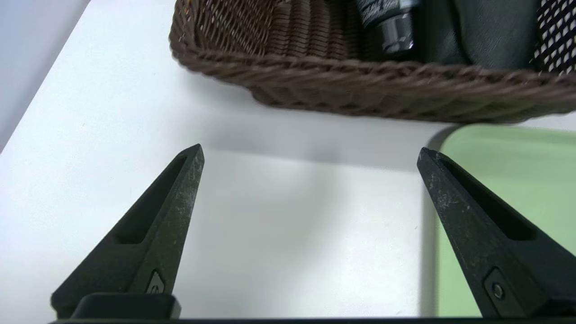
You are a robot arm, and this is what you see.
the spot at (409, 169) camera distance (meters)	0.238
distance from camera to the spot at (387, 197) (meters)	0.232
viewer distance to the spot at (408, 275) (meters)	0.209
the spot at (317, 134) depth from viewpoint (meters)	0.262
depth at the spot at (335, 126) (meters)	0.262
